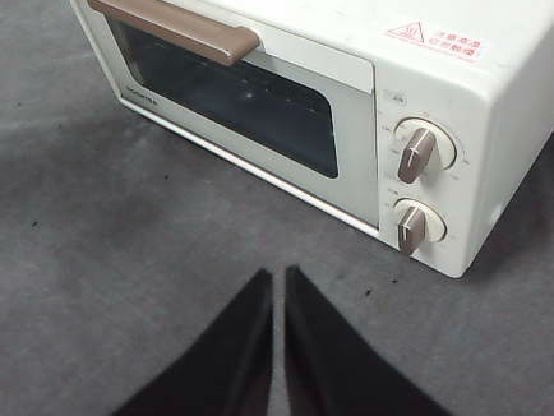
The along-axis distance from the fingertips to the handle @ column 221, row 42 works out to 24 cm.
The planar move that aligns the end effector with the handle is 3 cm left and 1 cm up.
